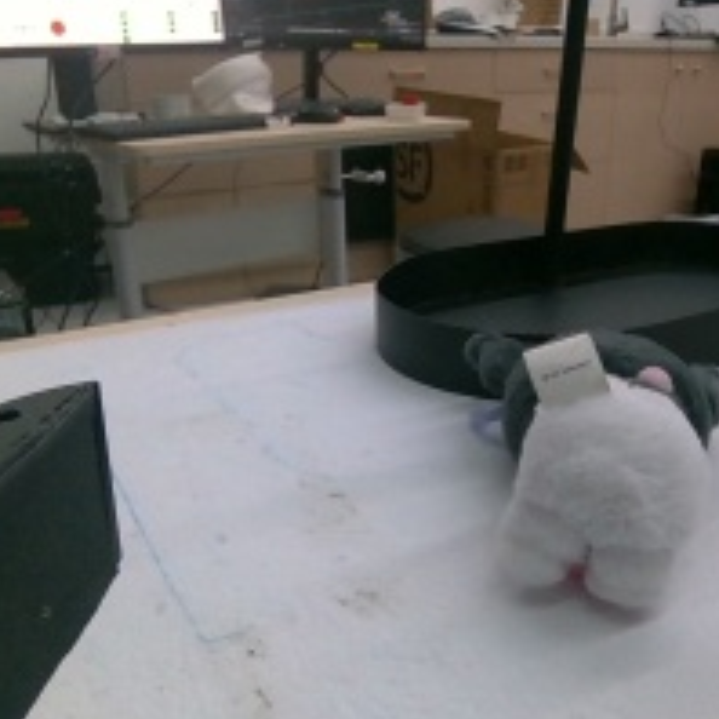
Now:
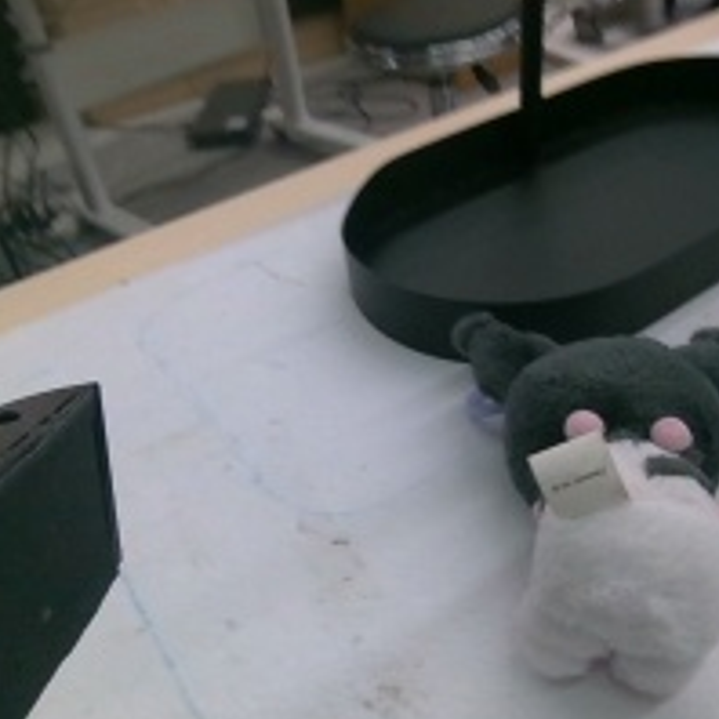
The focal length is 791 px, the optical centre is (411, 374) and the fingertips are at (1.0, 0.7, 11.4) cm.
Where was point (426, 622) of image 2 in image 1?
[410, 553]
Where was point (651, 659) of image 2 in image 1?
[623, 549]
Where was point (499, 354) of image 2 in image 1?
[504, 351]
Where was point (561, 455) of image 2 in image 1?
[551, 350]
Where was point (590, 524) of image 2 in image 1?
[572, 409]
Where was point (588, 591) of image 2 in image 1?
[567, 461]
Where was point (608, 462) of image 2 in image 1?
[593, 359]
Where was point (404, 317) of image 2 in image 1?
[422, 352]
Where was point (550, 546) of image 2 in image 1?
[536, 430]
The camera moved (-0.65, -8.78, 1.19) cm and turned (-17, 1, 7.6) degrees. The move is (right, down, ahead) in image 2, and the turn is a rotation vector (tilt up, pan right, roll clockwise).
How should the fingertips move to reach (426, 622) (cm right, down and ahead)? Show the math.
In image 1: (410, 553)
Lens distortion: small
Without the rotation = (410, 553) rotated by (17, -1, -7.6) degrees = (404, 315)
Disparity in y = 315 - 622 = -307 px
Pixels from centre = 315 - 374 = -59 px
Depth = (focal length * move down - pixels from centre * move ahead) / disparity = (791 * (-8.78) - (-59) * 1.19) / (-307) = (-6944.98 - (-70.21)) / (-307) = -6874.77 / (-307) = 22.4 cm
Right of the camera = (x - centre x) * depth / focal length = (426 - 411) * 22.4 / 791 = 0.4 cm
Down from the camera = (y - centre y) * depth / focal length = (622 - 374) * 22.4 / 791 = 7.0 cm
From the fingertips = (right, down, depth) - fingertips = (0.4, 7.0, 22.4) - (1.0, 0.7, 11.4) = (-0.6, 6.3, 11.0) cm
Between the fingers? no
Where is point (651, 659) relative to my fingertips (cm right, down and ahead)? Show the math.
In image 1: (623, 549)
Lens distortion: small
Without the rotation = (623, 549) rotated by (17, -1, -7.6) degrees = (610, 284)
Disparity in y = 284 - 659 = -375 px
Pixels from centre = 284 - 374 = -90 px
Depth = (focal length * move down - pixels from centre * move ahead) / disparity = (791 * (-8.78) - (-90) * 1.19) / (-375) = (-6944.98 - (-107.1)) / (-375) = -6837.88 / (-375) = 18.2 cm
Right of the camera = (x - centre x) * depth / focal length = (651 - 411) * 18.2 / 791 = 5.5 cm
Down from the camera = (y - centre y) * depth / focal length = (659 - 374) * 18.2 / 791 = 6.6 cm
From the fingertips = (right, down, depth) - fingertips = (5.5, 6.6, 18.2) - (1.0, 0.7, 11.4) = (4.5, 5.9, 6.8) cm
Between the fingers? no
